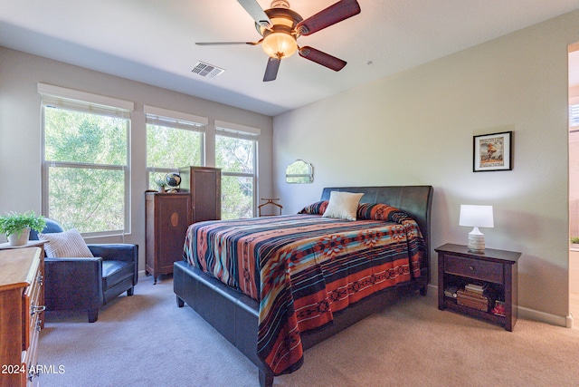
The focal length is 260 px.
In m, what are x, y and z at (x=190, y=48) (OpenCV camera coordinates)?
(-1.11, -1.62, 2.88)

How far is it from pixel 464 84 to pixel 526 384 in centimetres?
282

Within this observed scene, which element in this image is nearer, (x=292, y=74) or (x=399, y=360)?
(x=399, y=360)

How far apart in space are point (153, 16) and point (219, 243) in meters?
2.14

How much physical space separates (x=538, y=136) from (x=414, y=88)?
142 centimetres

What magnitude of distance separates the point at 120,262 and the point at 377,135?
12.1ft

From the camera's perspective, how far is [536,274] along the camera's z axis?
2486 mm

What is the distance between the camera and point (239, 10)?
225 cm

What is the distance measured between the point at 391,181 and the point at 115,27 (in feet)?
11.8

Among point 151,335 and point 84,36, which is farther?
point 84,36

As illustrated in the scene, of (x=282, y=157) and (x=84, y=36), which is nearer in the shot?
(x=84, y=36)

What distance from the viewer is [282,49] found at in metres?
2.09

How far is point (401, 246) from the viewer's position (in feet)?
8.86

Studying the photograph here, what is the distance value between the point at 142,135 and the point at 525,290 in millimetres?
5030

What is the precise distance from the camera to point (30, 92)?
3.00m

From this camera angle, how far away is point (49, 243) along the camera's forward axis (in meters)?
2.47

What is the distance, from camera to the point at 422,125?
10.8ft

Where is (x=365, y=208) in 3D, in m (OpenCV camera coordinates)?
(0.98, 0.20, 3.29)

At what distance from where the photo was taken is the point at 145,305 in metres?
2.78

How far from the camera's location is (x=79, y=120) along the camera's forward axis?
335 cm

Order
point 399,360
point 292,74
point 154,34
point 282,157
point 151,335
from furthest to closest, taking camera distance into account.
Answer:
1. point 282,157
2. point 292,74
3. point 154,34
4. point 151,335
5. point 399,360

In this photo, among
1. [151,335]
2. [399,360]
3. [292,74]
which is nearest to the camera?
[399,360]

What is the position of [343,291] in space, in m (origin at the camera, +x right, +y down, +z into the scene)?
(0.43, 0.77, 2.03)
